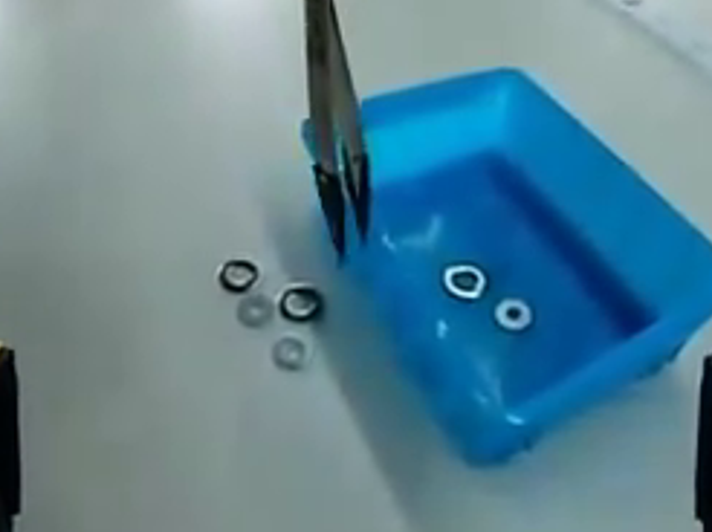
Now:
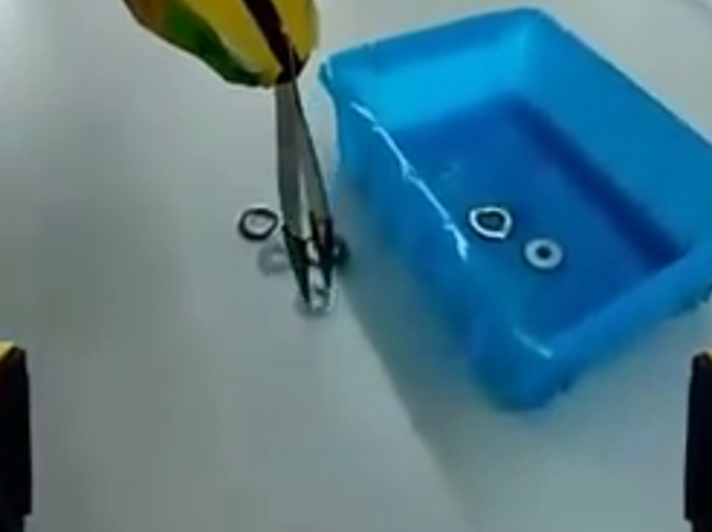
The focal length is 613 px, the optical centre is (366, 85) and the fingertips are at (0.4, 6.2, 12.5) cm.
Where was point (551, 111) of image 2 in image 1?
[528, 170]
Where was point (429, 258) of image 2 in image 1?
[403, 317]
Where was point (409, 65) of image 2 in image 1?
[393, 122]
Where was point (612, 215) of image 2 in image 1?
[583, 277]
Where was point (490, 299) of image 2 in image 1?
[460, 360]
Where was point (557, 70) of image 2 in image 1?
[535, 130]
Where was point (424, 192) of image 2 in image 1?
[400, 251]
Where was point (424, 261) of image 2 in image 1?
[398, 320]
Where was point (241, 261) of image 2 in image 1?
[222, 310]
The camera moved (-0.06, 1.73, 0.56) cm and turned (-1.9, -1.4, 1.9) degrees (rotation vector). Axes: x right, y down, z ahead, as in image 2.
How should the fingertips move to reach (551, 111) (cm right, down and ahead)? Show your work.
Match in image 1: (528, 170)
Lens distortion: small
Corrected for the turn = (528, 170) rotated by (1.9, 1.4, -1.9) degrees = (546, 144)
Disparity in y = 144 - 111 = 33 px
Pixels from centre = 144 - 85 = 59 px
Depth = (focal length × move down - pixels from centre × move ahead) / disparity = (613 × 1.73 - 59 × 0.56) / 33 = (1060.49 - 33.04) / 33 = 1027.45 / 33 = 31.1 cm
Right of the camera ≈ 9.7 cm
Down from the camera ≈ 1.4 cm
Offset = (right, down, depth) - fingertips = (9.7, 1.4, 31.1) - (0.4, 6.2, 12.5) = (9.3, -4.8, 18.6) cm
Is that point where the fingertips would close? no
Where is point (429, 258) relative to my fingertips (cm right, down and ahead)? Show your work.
Match in image 1: (403, 317)
Lens distortion: too large to triangulate
Depth ≈ 21.3 cm
Right of the camera ≈ 2.3 cm
Down from the camera ≈ 6.2 cm
Offset = (right, down, depth) - fingertips = (2.3, 6.2, 21.3) - (0.4, 6.2, 12.5) = (1.9, 0.0, 8.8) cm
Is that point where the fingertips would close? no
